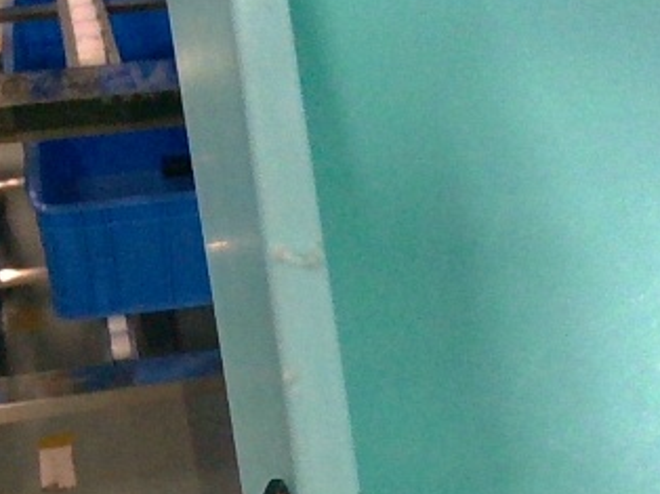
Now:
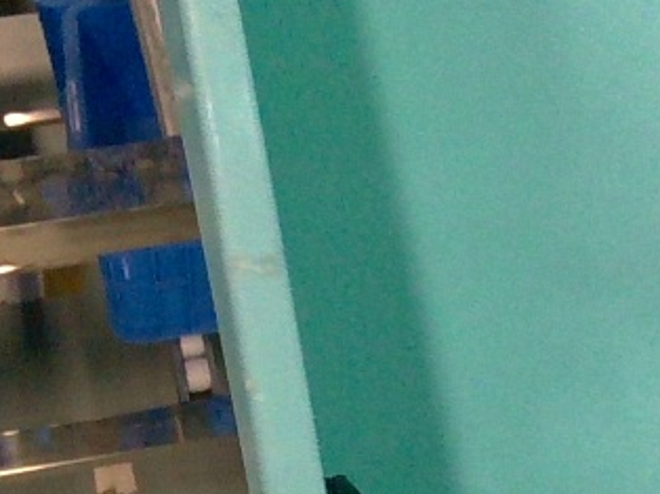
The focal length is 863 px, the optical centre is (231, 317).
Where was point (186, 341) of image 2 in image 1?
[111, 320]
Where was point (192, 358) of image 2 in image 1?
[116, 334]
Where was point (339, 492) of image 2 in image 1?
on the gripper
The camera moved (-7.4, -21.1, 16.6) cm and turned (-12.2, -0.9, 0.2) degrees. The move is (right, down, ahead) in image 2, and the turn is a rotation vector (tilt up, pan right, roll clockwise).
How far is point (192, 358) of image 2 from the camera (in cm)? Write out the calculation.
Same point in image 1: (116, 334)
Lens distortion: small
Without the rotation = (116, 334) rotated by (12.2, 0.9, -0.2) degrees = (128, 149)
Disparity in y = 149 - 358 = -209 px
Pixels from centre = 149 - 317 = -168 px
Depth = (focal length * move down - pixels from centre * move ahead) / disparity = (863 * (-21.1) - (-168) * 16.6) / (-209) = (-18209.3 - (-2788.8)) / (-209) = -15420.5 / (-209) = 73.8 cm
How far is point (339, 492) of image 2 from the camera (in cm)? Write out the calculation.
Same point in image 1: it moves with the camera, so can't triangulate
Estimated depth ~ 8.8 cm
